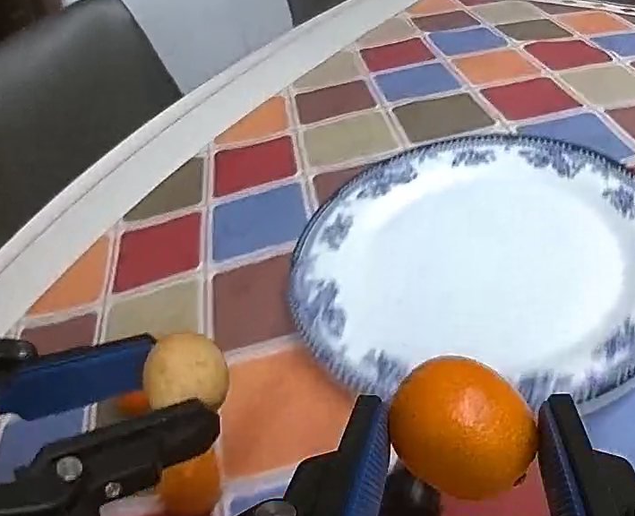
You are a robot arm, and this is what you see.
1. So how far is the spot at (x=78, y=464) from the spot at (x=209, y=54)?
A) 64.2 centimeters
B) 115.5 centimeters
B
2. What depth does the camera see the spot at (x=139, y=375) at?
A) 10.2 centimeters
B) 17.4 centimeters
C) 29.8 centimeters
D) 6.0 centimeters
B
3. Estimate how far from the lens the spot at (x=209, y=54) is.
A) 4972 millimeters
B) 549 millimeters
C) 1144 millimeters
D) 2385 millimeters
C
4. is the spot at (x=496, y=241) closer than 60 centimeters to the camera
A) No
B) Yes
B
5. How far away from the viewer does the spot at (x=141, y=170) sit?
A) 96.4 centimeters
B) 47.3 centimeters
B
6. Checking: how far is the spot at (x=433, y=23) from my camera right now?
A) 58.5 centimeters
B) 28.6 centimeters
A
